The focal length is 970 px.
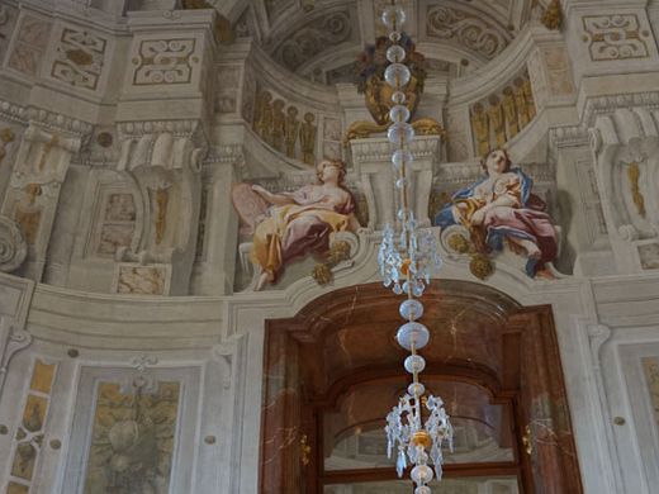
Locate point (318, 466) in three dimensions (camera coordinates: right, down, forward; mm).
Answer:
(-120, 2478, 10940)

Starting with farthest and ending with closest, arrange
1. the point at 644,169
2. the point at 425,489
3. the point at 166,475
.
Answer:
the point at 644,169, the point at 166,475, the point at 425,489

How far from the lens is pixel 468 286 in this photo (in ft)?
33.1

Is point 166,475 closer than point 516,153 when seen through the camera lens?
Yes

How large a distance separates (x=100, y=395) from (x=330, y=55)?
24.0 feet

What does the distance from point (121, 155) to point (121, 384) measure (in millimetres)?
2916

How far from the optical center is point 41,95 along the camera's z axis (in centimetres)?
1126

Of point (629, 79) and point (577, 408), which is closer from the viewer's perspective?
point (577, 408)

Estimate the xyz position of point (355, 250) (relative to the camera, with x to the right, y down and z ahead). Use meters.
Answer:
(0.28, 0.03, 10.54)

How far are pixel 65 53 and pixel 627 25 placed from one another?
22.4 ft

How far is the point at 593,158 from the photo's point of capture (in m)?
10.9

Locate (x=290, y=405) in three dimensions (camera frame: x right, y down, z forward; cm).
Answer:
(-37, 154, 939)

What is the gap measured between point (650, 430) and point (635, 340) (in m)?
0.97

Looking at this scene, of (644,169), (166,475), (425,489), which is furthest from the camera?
(644,169)

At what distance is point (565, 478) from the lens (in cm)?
857

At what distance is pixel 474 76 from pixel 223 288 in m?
4.82

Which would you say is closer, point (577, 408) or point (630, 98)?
point (577, 408)

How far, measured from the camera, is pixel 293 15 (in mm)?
14221

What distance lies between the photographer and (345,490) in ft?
46.9

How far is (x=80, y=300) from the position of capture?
995 cm

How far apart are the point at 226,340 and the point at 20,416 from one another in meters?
2.06

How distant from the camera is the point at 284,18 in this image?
557 inches

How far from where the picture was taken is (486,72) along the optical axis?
12858 millimetres
